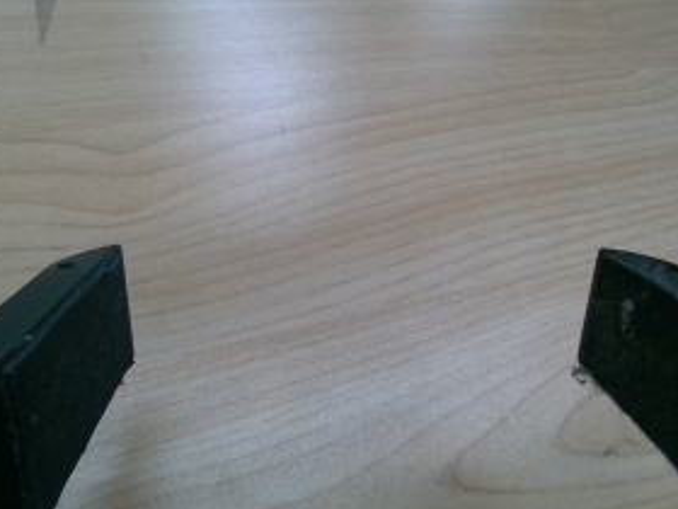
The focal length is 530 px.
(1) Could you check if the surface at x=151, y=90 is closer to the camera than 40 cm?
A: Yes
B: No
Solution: A
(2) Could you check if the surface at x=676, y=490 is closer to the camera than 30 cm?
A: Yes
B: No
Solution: A
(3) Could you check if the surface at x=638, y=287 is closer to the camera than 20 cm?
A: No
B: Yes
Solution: B
